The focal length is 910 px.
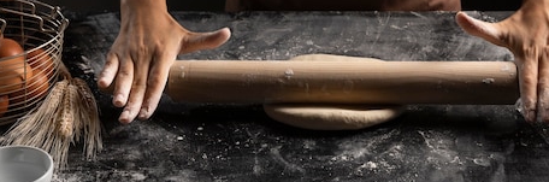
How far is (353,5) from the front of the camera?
1.74 metres

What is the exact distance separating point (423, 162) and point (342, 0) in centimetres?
54

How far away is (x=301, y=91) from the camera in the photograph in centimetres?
136

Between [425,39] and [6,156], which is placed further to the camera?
[425,39]

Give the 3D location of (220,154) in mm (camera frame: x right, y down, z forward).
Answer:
(-76, 91, 1286)

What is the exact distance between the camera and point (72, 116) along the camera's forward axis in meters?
1.34

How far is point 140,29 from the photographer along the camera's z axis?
1.45 meters

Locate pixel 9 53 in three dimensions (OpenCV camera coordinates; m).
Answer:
(-0.39, -0.06, 1.35)

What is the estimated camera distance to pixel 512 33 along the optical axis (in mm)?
1448

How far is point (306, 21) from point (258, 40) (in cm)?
11

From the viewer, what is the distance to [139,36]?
1.44 meters

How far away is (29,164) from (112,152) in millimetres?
128

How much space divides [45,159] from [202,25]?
54cm

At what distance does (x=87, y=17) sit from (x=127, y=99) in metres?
0.41

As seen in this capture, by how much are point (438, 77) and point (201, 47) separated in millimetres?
374

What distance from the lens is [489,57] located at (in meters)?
1.53

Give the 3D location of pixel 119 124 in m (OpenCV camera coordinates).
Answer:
(-0.23, 0.05, 1.37)

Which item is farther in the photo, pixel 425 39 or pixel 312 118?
pixel 425 39

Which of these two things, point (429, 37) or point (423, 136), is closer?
point (423, 136)

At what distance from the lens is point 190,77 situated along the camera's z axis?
4.52 ft

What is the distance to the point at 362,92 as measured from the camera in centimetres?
136
